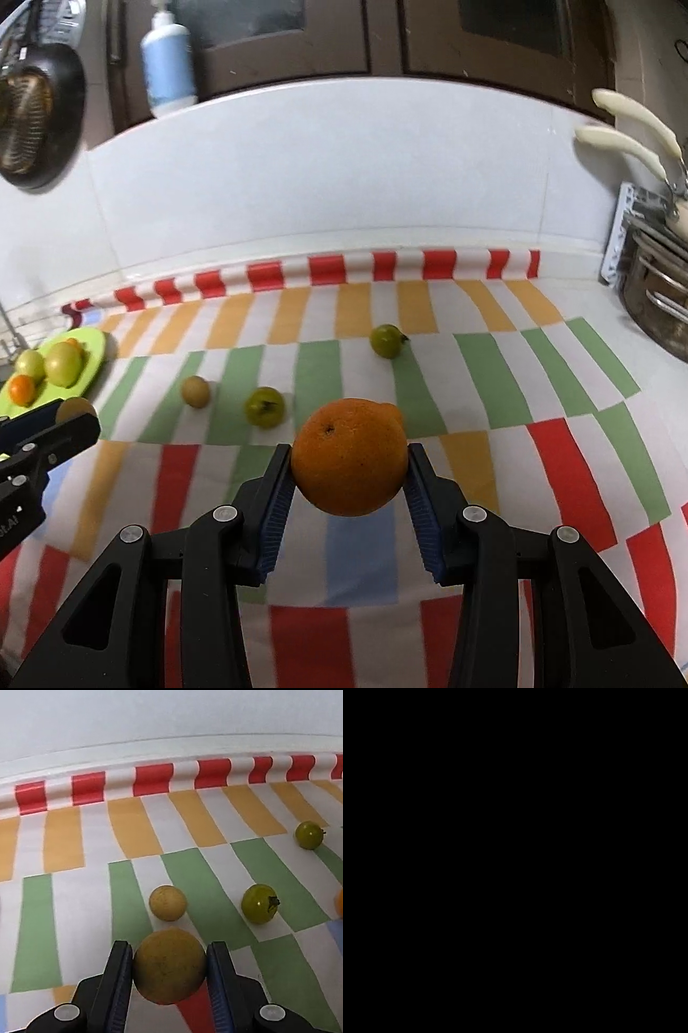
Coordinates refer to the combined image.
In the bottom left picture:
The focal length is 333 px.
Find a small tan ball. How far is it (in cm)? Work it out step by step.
Position in the image: (168, 902)
Opposite edges: (159, 886), (176, 920)
Size in pixels = √((176 − 159)² + (920 − 886)²) = 38 px
True size ≈ 2.8 cm
Depth = focal length × true size / size in pixels = 333 × 2.8 / 38 = 24.5 cm
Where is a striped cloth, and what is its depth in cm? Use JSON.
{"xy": [281, 932], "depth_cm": 23.9}
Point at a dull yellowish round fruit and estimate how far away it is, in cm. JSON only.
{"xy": [169, 967], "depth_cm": 10.9}
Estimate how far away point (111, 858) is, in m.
0.300
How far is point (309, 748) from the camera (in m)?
0.428
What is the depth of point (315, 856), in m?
0.310
